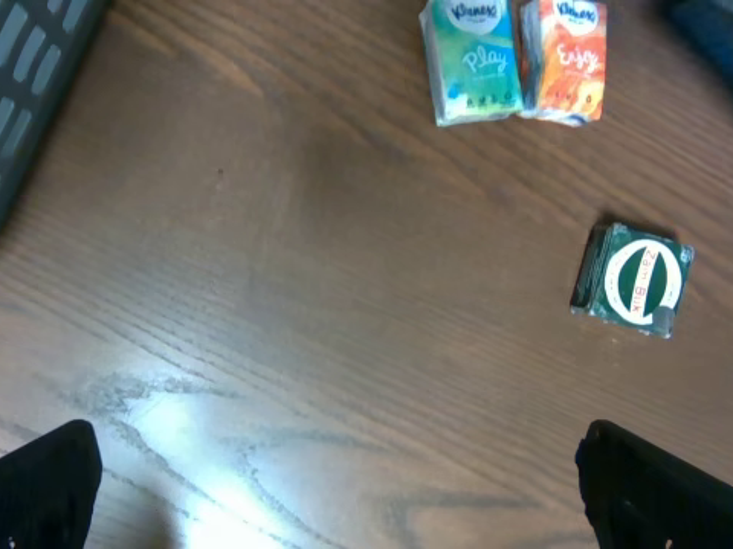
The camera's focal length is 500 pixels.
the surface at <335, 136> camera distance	322 millimeters
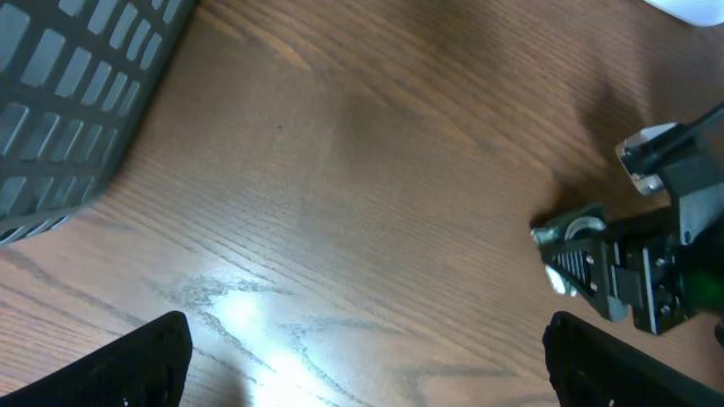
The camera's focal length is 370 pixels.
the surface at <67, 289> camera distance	298 millimeters
